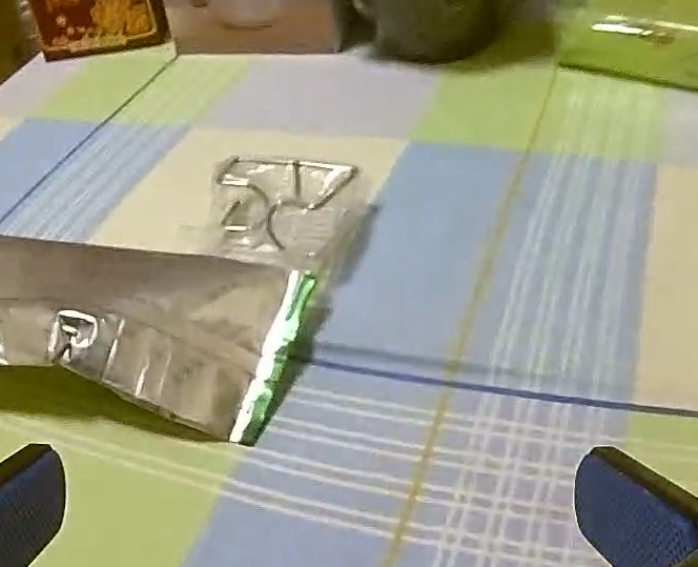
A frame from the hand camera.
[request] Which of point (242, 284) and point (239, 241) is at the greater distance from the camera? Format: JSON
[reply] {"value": "point (239, 241)"}
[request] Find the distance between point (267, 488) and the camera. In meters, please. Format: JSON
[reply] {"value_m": 0.286}
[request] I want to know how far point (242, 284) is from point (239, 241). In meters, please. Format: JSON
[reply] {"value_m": 0.059}
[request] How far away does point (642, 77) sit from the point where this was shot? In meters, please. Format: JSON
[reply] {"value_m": 0.478}
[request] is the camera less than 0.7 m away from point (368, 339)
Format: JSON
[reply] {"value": true}
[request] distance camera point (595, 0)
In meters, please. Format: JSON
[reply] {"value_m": 0.453}
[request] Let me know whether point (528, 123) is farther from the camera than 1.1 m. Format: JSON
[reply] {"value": false}
